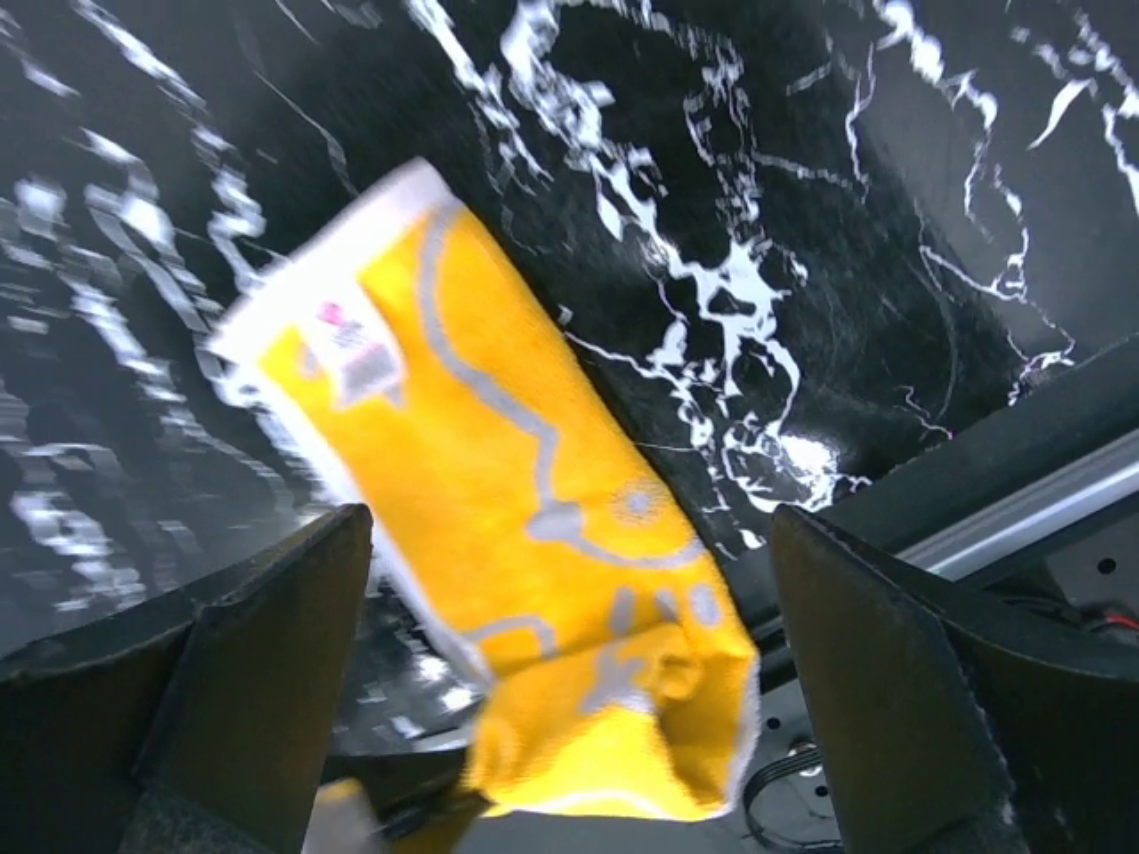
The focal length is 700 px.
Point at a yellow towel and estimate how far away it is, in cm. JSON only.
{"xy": [413, 365], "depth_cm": 27.4}
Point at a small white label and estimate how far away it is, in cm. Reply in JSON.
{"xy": [346, 333], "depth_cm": 27.7}
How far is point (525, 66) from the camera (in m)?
0.248
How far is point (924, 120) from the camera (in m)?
0.234
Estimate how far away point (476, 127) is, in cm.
25.6
